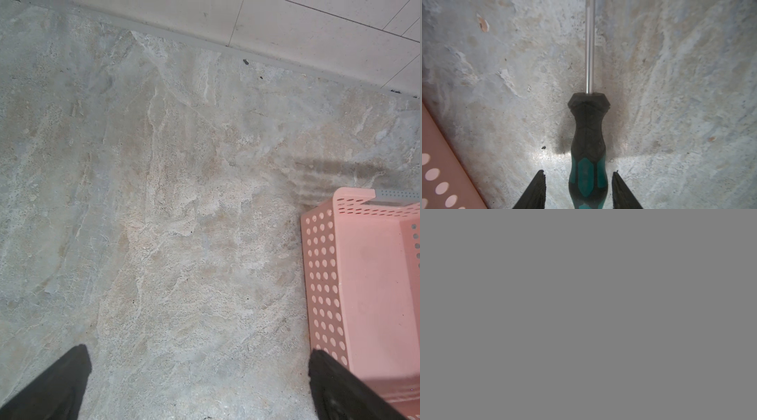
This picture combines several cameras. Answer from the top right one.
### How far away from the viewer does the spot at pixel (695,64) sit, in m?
0.08 meters

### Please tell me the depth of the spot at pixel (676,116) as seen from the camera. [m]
0.09 meters

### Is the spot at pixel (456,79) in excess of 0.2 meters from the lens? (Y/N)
N

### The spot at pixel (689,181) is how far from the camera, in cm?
11 centimeters

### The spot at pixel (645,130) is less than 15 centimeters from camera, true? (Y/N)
Y

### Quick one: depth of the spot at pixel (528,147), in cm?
11 centimeters

